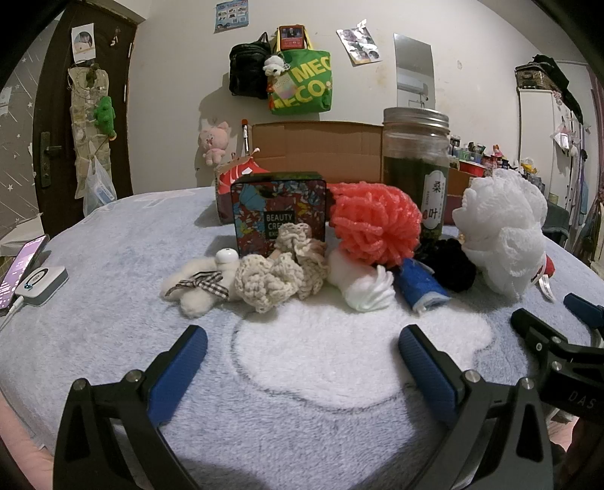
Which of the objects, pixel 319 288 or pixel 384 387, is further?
pixel 319 288

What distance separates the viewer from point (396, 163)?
158 millimetres

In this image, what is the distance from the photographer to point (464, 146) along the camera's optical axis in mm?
1189

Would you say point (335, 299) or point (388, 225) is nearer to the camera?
point (388, 225)

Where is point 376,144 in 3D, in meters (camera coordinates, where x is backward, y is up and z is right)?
(-0.444, 0.258, 0.161)

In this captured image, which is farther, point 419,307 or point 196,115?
point 196,115

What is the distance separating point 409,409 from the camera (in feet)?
0.238

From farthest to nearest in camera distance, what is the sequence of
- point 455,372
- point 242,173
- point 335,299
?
point 242,173
point 335,299
point 455,372

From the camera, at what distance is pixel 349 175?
0.477m

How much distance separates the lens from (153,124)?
3.456ft

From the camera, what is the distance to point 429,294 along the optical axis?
121 millimetres

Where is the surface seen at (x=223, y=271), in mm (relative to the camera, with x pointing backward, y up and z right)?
(-141, -7, -50)

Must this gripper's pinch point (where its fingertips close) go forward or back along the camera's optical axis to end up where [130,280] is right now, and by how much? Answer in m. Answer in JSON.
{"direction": "forward", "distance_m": 0.021}

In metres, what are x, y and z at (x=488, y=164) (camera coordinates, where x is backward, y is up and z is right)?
(-0.957, 0.583, 1.107)

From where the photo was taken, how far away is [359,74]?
1008 millimetres

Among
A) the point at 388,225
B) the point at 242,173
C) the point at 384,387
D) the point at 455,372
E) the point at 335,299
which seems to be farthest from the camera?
the point at 242,173

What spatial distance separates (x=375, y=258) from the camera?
12.4cm

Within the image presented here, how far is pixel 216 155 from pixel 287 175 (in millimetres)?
1172

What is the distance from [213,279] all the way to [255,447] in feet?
0.321

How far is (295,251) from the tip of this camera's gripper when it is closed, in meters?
0.045

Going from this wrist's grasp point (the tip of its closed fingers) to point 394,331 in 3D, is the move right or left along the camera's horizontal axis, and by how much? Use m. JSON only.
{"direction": "right", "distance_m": 0.050}

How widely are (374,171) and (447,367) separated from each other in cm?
48.3

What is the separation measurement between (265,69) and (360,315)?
1.181m

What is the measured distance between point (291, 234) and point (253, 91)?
1199 mm

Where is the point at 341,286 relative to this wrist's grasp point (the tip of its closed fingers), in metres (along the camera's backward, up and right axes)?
(-0.007, 0.020, 0.024)

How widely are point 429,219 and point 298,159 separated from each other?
0.367 m

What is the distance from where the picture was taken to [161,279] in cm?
15.4
